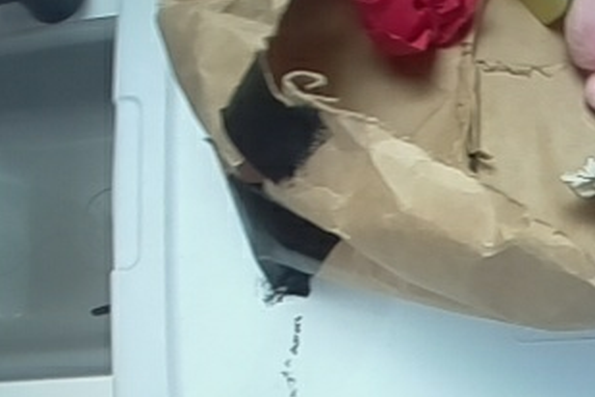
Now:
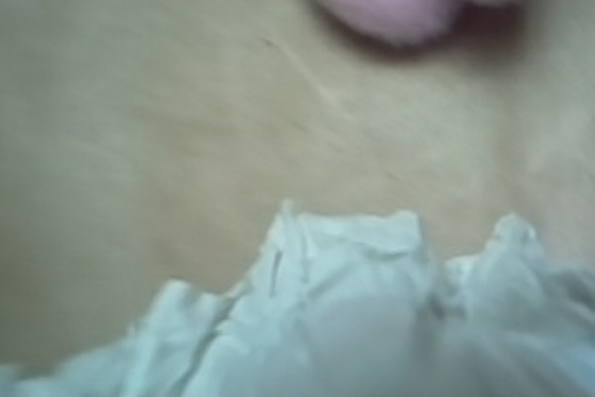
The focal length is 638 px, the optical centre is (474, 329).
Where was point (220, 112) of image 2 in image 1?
[575, 141]
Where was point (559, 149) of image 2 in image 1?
out of view
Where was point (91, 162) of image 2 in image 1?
[547, 157]
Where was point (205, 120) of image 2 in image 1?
[572, 143]
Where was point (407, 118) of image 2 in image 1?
out of view
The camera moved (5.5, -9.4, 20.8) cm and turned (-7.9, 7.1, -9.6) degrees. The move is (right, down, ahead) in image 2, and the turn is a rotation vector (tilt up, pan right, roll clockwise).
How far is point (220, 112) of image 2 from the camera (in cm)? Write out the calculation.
Same point in image 1: (575, 141)
Lens distortion: small
Without the rotation = (575, 141) rotated by (7.9, -7.1, 9.6) degrees = (537, 59)
Disparity in x = 537 - 220 = 317 px
Pixels from centre = 537 - 474 = 63 px
Depth = (focal length × move right - pixels from centre × move ahead) / disparity = (638 × 5.5 - 63 × 20.8) / 317 = (3509 - 1310.4) / 317 = 2198.6 / 317 = 6.9 cm
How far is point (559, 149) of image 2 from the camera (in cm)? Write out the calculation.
Same point in image 1: out of view, so can't triangulate
Estimated depth ≈ 7.0 cm
